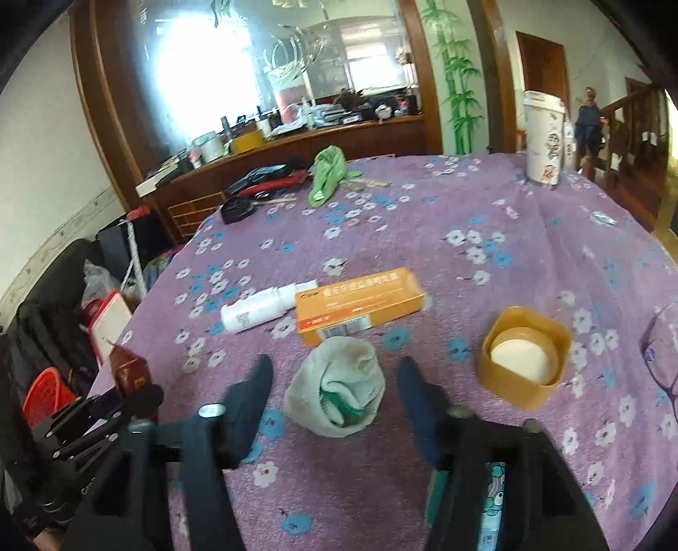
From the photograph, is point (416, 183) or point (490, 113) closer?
point (416, 183)

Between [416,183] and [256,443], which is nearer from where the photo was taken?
[256,443]

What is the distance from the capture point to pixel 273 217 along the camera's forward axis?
1.438ft

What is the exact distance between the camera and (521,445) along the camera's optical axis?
2.15 inches

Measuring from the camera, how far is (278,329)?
23.9cm

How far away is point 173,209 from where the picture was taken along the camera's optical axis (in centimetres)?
95.8

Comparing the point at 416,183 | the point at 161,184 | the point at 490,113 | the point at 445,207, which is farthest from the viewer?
the point at 161,184

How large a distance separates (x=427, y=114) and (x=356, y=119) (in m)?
0.20

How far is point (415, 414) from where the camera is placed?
87mm

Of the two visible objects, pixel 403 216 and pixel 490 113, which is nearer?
pixel 403 216

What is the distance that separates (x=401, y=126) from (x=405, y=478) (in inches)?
30.01

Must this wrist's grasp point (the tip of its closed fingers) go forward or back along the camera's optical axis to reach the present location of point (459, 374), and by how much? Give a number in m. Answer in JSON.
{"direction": "forward", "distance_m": 0.038}

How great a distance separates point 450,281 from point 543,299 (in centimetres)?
10.0

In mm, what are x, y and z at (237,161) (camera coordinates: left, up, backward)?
(312, 424, -725)

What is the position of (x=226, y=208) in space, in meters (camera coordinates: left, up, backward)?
(0.218, 0.170, -0.473)

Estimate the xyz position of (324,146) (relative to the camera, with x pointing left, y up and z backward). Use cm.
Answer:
(2.9, 41.9, -65.9)

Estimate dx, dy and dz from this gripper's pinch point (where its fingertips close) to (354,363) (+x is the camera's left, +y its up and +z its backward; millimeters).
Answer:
(-10, -4, -17)

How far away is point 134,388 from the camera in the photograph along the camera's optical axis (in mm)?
141

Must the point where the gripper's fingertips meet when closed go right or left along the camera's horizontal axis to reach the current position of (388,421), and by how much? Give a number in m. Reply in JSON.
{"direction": "right", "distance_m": 0.035}

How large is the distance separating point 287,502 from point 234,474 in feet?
0.15

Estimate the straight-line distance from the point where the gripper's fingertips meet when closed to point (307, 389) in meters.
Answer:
0.02

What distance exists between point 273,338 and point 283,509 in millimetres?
149

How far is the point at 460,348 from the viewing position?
18.3 cm

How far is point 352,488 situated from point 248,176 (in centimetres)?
59.6

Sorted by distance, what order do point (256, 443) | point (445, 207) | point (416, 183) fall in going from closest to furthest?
1. point (256, 443)
2. point (445, 207)
3. point (416, 183)

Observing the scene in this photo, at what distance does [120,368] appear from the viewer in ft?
0.45

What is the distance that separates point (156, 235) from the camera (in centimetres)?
102.9
